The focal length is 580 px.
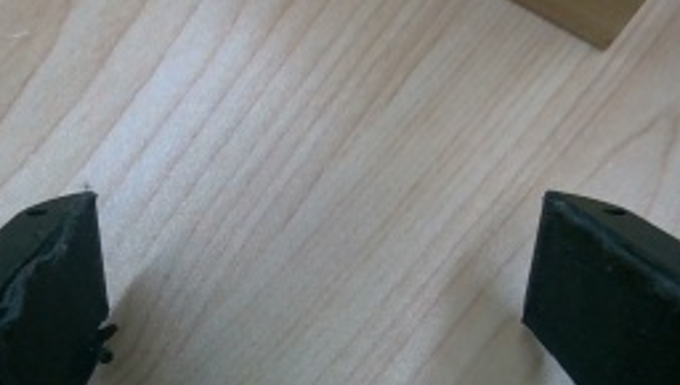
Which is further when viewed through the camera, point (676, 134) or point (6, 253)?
point (676, 134)

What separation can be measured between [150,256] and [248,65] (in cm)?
4.7

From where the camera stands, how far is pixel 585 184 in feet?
0.396

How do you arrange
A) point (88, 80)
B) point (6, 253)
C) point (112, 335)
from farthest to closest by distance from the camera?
point (88, 80) > point (112, 335) > point (6, 253)

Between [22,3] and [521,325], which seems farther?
[22,3]

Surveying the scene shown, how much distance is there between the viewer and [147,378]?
0.095 meters

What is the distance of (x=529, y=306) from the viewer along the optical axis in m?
0.103

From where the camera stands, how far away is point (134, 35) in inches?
4.99

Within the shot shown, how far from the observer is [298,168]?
0.380 ft

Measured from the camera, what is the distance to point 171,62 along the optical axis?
0.409 ft

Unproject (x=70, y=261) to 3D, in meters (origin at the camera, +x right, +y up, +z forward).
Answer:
(-0.037, -0.009, 0.074)

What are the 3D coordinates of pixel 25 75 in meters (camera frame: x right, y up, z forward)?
(-0.068, 0.025, 0.120)

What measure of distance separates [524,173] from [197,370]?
0.074m

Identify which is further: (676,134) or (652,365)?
(676,134)

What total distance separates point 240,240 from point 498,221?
50 mm

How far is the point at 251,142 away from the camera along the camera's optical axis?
11.8 centimetres

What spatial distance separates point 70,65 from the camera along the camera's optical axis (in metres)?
0.122

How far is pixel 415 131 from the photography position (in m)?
0.122

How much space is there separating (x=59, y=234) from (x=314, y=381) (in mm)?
49

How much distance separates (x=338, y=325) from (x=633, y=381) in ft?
0.157

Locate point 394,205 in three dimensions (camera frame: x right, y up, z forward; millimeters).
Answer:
(10, -3, 114)

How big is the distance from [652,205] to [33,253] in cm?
11.2

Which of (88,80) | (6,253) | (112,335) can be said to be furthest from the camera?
(88,80)
